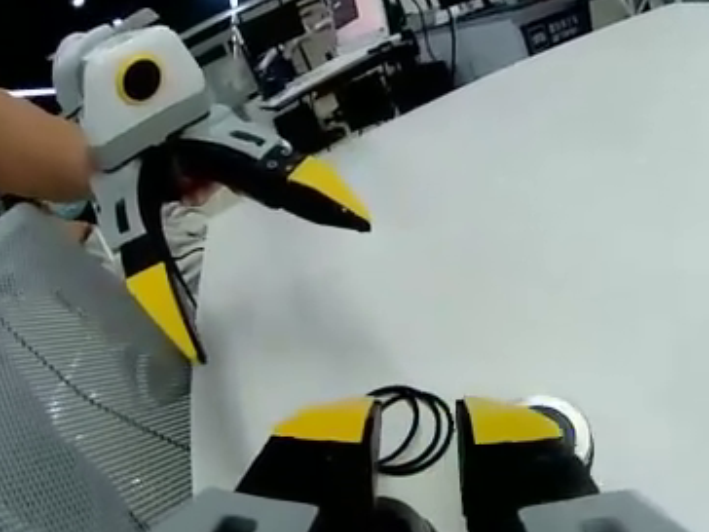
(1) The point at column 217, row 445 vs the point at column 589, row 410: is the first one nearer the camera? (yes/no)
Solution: no
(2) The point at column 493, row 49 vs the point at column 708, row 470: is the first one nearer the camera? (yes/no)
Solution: no
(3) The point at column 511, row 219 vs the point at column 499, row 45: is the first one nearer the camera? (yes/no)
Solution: yes
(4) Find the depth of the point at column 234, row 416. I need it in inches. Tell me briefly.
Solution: 9.3 inches or so.
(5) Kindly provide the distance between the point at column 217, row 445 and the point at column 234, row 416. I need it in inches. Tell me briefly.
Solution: Estimated: 0.9 inches.
